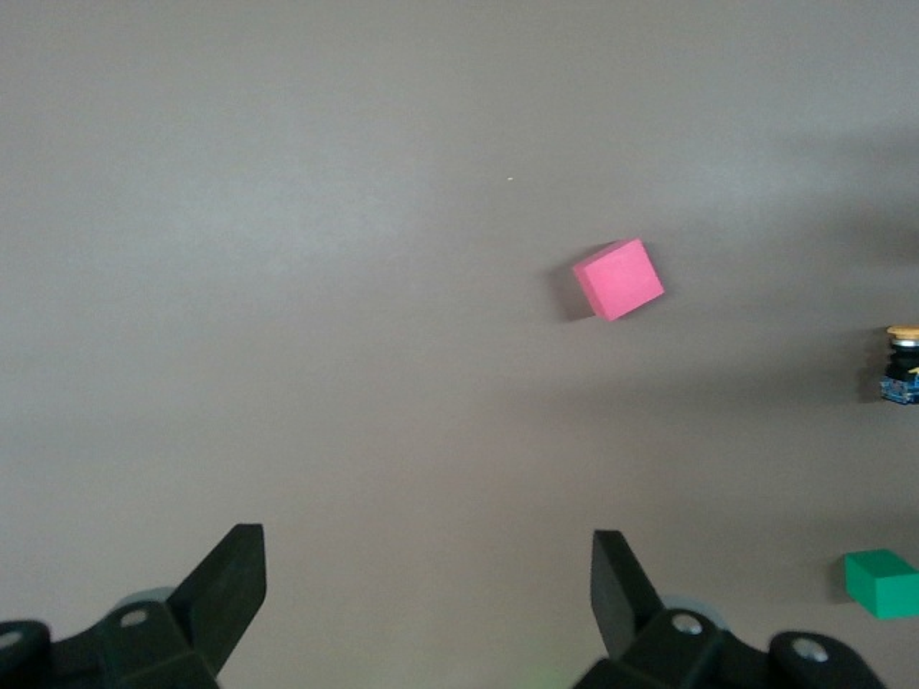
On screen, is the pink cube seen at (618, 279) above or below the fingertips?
above

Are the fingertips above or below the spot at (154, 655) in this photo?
above

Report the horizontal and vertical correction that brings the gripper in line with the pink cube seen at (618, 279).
right: 15.7 cm; up: 9.8 cm

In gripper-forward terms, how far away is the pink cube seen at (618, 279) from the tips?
37.9 cm

